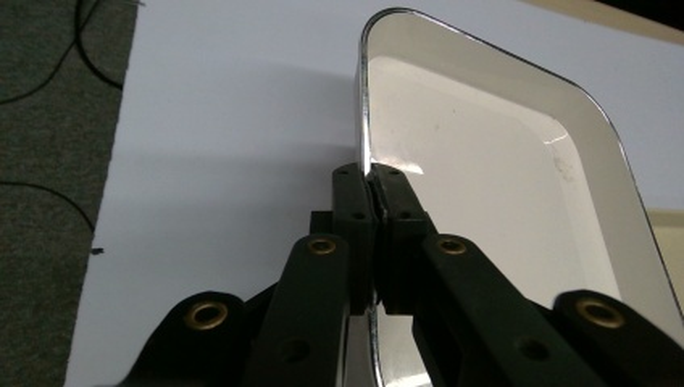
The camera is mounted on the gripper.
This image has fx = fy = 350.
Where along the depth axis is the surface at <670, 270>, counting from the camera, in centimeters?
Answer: The distance from the camera to the surface at <670, 270> is 21.2 cm.
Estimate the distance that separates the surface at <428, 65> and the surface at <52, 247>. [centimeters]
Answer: Taking depth into account, the surface at <428, 65> and the surface at <52, 247> are 74.3 cm apart.
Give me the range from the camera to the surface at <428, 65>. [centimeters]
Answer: The distance from the camera to the surface at <428, 65> is 19.5 cm.
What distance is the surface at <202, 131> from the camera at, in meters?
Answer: Along the camera's viewing axis, the surface at <202, 131> is 0.152 m out.
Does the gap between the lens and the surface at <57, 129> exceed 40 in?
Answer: No.
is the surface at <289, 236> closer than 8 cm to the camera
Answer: No.
